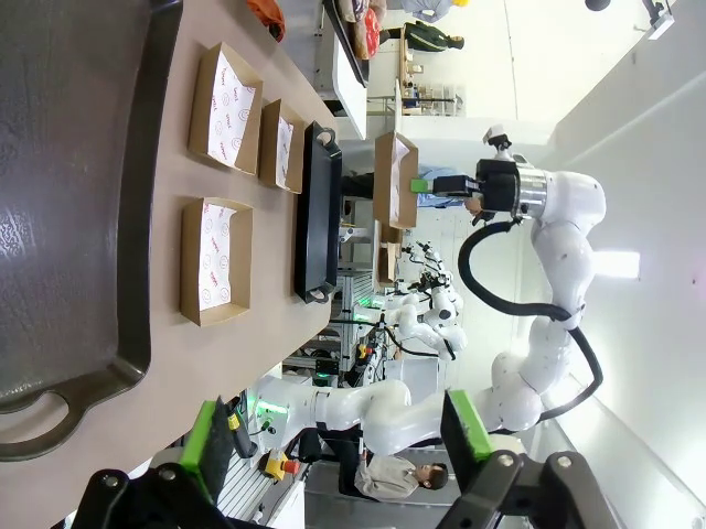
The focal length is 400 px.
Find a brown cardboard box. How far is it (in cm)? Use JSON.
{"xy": [241, 220], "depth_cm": 53.7}
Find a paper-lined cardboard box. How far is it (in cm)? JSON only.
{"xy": [224, 132], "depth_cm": 49.2}
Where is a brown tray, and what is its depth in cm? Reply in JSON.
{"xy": [84, 65], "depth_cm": 24.5}
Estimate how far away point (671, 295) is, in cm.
196.7
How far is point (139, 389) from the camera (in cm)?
35.6
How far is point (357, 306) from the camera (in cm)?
267.0
